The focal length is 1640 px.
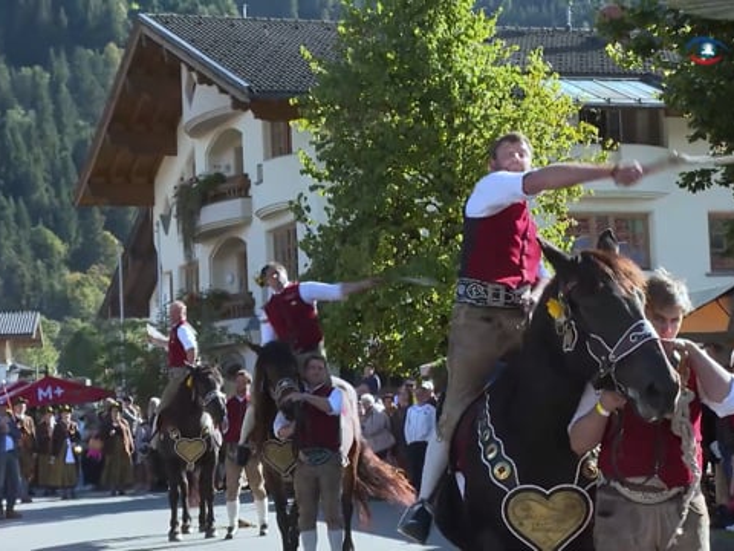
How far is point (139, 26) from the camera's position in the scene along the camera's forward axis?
4540cm

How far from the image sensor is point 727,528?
1677 centimetres

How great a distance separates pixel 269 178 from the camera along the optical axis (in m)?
42.3

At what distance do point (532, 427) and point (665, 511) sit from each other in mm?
964

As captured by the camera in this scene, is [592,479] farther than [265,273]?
No

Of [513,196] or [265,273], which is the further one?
[265,273]

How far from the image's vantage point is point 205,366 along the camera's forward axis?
20148 mm

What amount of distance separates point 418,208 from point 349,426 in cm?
1498

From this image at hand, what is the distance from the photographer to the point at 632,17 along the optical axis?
16.3m

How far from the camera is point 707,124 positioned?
644 inches

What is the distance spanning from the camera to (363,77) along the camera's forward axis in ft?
95.0

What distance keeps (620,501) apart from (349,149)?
73.0ft

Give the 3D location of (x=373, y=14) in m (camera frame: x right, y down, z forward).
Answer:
(0.12, -4.65, 29.30)

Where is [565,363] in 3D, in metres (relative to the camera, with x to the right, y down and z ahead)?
(0.94, 0.42, 7.78)

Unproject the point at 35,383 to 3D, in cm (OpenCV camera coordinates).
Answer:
(-852, 277, 4231)

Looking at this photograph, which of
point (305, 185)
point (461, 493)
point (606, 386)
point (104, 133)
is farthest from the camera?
point (104, 133)

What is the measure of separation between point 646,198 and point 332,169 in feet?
44.5

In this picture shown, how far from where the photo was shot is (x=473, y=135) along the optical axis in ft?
94.1

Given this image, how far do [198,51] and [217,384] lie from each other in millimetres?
23450

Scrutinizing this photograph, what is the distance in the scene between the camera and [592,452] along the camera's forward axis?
7824 mm

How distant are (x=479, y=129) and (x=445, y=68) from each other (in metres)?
1.27

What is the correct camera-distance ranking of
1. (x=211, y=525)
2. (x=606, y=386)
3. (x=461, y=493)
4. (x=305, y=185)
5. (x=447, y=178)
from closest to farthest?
(x=606, y=386) → (x=461, y=493) → (x=211, y=525) → (x=447, y=178) → (x=305, y=185)

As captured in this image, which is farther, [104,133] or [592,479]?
[104,133]
